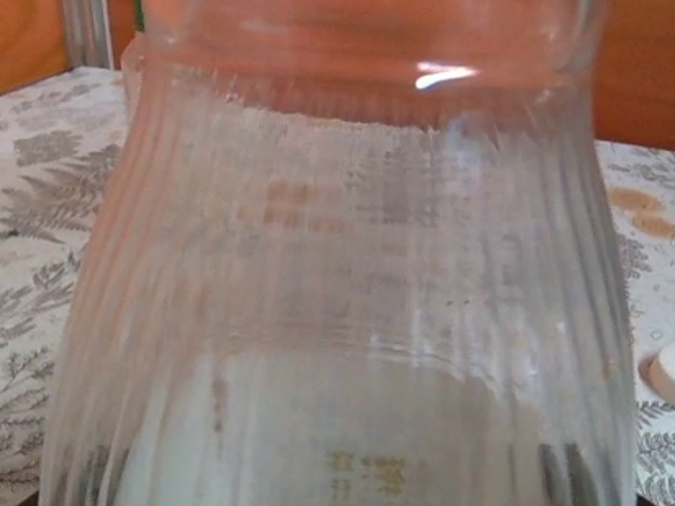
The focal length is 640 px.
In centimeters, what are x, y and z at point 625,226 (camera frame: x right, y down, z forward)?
(18.8, -1.7, 42.4)

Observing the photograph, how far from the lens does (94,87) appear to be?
0.625m

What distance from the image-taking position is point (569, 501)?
67 mm

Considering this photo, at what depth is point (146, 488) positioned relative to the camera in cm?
6.4

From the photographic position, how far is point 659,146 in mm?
600

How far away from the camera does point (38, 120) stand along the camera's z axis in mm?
539

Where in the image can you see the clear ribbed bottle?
(331, 357)

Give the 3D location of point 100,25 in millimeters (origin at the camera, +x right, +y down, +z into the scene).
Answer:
(-267, -257, 711)

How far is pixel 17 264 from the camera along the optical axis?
34.2 cm

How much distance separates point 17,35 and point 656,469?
686 mm

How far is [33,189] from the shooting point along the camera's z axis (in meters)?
0.424

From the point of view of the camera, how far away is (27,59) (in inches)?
26.52

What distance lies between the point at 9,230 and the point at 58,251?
4.3 cm
